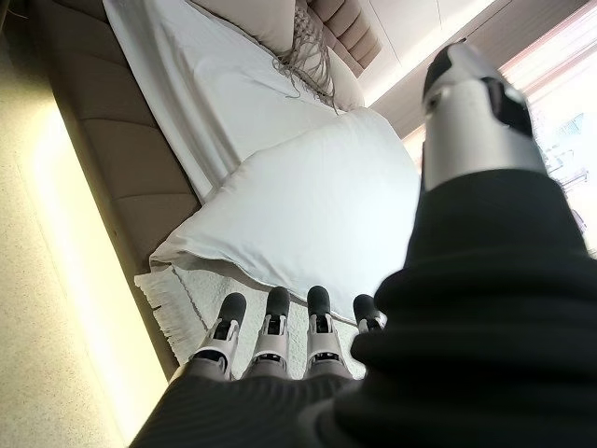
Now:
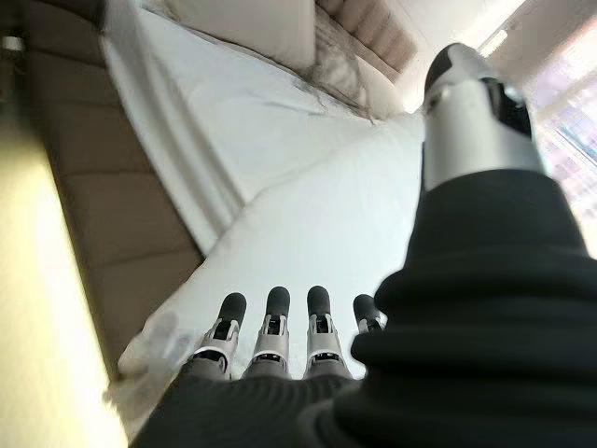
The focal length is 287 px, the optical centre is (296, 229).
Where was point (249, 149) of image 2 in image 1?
[241, 120]
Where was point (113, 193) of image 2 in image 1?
[125, 140]
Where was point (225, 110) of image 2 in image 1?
[221, 83]
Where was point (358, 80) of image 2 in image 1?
[327, 70]
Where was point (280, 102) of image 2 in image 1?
[263, 81]
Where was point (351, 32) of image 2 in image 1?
[325, 22]
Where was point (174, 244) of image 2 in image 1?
[177, 188]
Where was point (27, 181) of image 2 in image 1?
[30, 119]
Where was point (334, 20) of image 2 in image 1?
[311, 8]
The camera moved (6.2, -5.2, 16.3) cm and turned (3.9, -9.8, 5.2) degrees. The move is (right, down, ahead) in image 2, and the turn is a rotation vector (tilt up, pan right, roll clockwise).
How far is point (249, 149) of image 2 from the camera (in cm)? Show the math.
Match in image 1: (241, 120)
Lens distortion: small
With the camera's turn undone = (241, 120) rotated by (-3.9, 9.8, -5.2) degrees = (283, 147)
Parallax in x = 283 - 249 = 34 px
Pixels from centre = 283 - 296 = -13 px
Depth = (focal length × move right - pixels from centre × move ahead) / parallax = (287 × 6.2 - (-13) × 16.3) / 34 = (1779.4 - (-211.9)) / 34 = 1991.3 / 34 = 58.6 cm
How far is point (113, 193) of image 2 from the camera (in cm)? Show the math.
Match in image 1: (125, 140)
Lens distortion: small
With the camera's turn undone = (125, 140) rotated by (-3.9, 9.8, -5.2) degrees = (182, 179)
Parallax in x = 182 - 113 = 69 px
Pixels from centre = 182 - 296 = -114 px
Depth = (focal length × move right - pixels from centre × move ahead) / parallax = (287 × 6.2 - (-114) × 16.3) / 69 = (1779.4 - (-1858.2)) / 69 = 3637.6 / 69 = 52.7 cm
